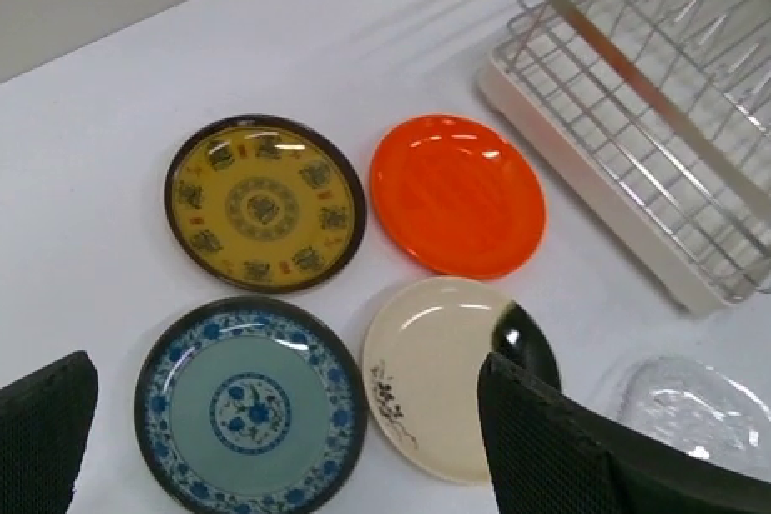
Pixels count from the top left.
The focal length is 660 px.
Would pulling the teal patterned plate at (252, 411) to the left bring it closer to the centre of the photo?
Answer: No.
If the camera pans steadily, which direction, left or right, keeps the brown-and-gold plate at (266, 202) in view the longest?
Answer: Left.
